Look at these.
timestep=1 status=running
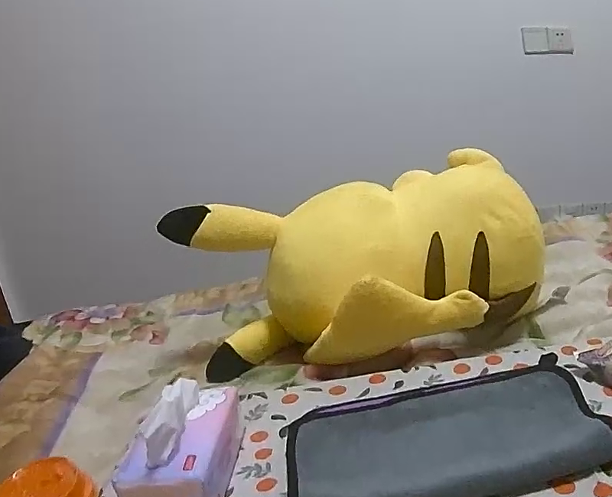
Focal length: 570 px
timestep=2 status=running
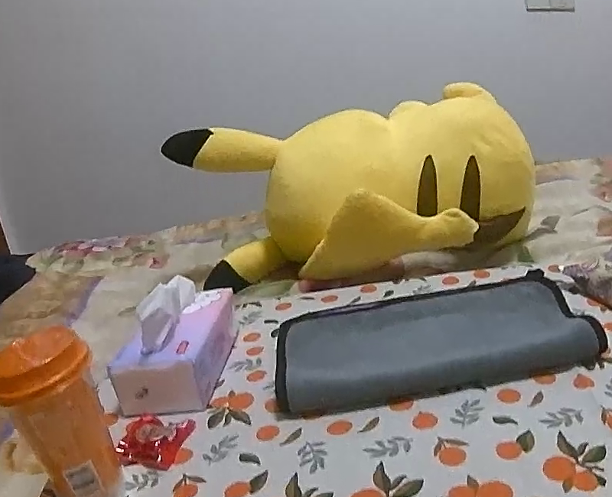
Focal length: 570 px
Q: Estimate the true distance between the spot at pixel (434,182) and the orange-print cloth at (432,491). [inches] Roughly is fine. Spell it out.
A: nineteen inches
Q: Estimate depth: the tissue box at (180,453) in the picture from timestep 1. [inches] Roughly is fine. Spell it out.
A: nineteen inches
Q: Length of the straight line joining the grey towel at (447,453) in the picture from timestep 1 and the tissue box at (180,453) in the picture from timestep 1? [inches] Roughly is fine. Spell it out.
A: ten inches
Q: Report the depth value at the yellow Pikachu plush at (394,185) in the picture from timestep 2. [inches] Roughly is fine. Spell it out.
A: thirty inches
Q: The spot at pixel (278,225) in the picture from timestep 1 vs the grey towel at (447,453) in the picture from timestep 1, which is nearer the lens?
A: the grey towel at (447,453) in the picture from timestep 1
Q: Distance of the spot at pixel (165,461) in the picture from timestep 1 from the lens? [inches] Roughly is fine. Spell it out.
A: nineteen inches
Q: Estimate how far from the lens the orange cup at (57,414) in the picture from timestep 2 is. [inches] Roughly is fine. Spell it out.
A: fourteen inches
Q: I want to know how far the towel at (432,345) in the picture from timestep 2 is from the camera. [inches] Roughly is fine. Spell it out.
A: twenty-one inches
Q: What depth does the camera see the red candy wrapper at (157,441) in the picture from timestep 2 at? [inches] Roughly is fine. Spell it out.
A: eighteen inches
